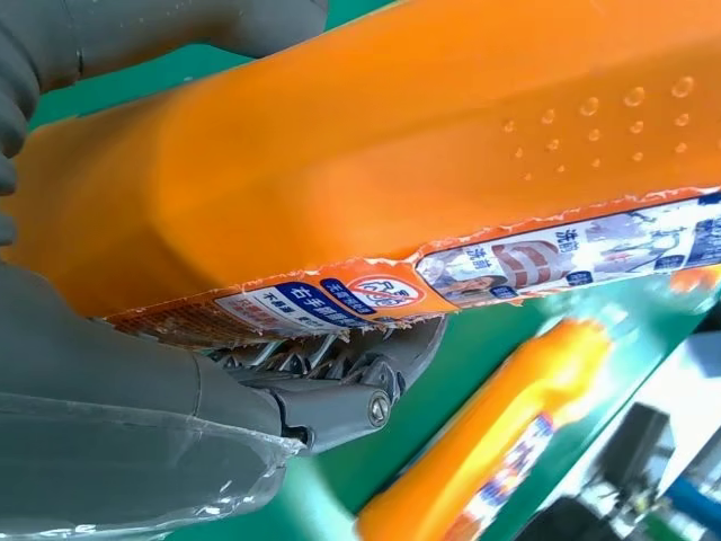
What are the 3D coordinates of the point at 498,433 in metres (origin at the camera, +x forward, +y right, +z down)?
(0.385, 0.109, 0.129)

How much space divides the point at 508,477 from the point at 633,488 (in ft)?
1.335

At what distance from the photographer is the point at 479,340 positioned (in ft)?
1.359

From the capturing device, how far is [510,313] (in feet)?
1.387

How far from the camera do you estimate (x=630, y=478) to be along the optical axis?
666 mm

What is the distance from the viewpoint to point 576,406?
1.321ft

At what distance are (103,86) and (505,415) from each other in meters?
0.352

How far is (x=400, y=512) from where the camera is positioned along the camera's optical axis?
37.5 centimetres

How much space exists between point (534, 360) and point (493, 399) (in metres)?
0.048

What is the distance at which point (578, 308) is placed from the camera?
445mm

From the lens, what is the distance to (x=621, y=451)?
678 millimetres

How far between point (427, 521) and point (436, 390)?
0.100m

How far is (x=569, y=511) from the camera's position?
662 mm

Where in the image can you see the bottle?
(409, 148)

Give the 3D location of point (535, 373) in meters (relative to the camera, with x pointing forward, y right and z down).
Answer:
(0.399, 0.143, 0.085)
